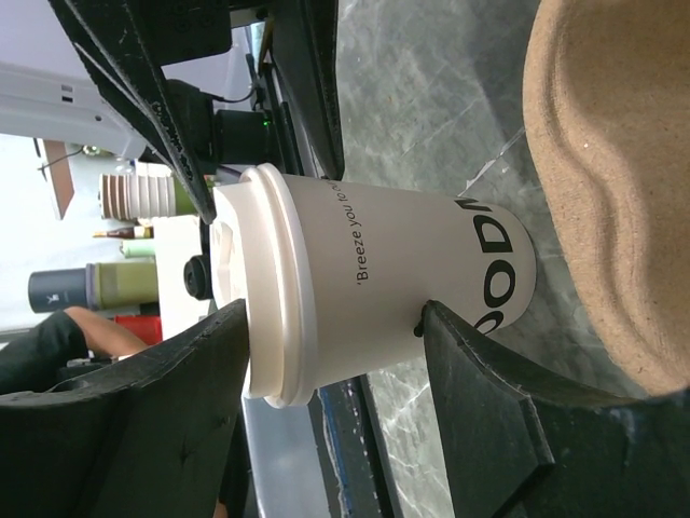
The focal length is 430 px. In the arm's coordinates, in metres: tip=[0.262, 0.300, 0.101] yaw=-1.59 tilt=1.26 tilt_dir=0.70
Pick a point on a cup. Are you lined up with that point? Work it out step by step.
Cup: pixel (399, 281)
Spot straight below the gripper: (522, 292)
Error right in the picture: about 0.016 m (measured parallel to the ground, though from here the point appears left of the landing spot)
Error up in the picture: about 0.011 m
Picture right, in the arm's axes = (cos(yaw), sin(yaw)) = (cos(-1.59), sin(-1.59)) = (-0.019, -1.000)
Picture up, in the arm's axes = (-sin(yaw), cos(yaw)) = (1.000, -0.019)
Move = error right * picture right + error up * picture up = 0.016 * (-0.019, -1.000) + 0.011 * (1.000, -0.019) = (0.011, -0.016) m
Goal = tip + move = (0.262, 0.300) + (0.011, -0.016) = (0.273, 0.284) m
Length of the move = sqrt(0.011^2 + (-0.016)^2) = 0.019 m
Lined up (within 0.02 m)? 0.019 < 0.02, so yes
